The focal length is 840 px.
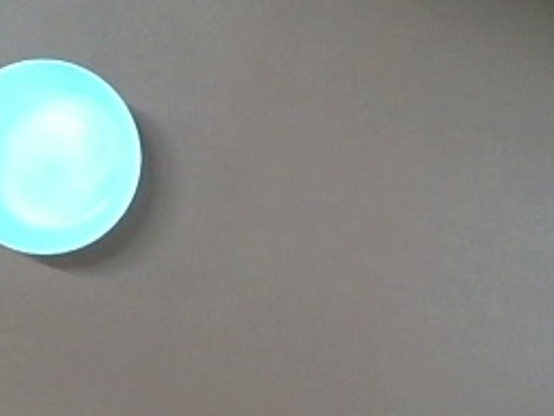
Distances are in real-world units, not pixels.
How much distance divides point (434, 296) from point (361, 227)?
0.226 ft

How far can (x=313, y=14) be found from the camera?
0.570 meters

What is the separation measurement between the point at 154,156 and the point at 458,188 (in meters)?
0.206

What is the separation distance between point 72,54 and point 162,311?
0.595 feet

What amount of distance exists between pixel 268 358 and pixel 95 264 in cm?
13.3

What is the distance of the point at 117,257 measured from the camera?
1.823 ft

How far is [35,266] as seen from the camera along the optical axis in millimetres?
550

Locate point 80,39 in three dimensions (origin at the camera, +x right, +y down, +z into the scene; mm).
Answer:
(-131, -111, 556)

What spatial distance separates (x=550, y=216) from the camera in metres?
0.582

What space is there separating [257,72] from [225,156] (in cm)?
6.0

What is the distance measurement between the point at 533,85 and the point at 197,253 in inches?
9.94

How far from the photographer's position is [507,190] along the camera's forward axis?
1.903 ft

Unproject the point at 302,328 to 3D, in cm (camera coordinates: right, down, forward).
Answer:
(1.7, 8.3, 56.6)

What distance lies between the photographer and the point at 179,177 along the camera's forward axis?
0.560 m

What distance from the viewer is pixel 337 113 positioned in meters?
0.570

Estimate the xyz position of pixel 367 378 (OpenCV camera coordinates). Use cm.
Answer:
(6.1, 11.7, 56.9)

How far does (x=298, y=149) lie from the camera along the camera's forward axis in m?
0.568

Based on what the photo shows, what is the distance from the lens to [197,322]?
56.0 cm
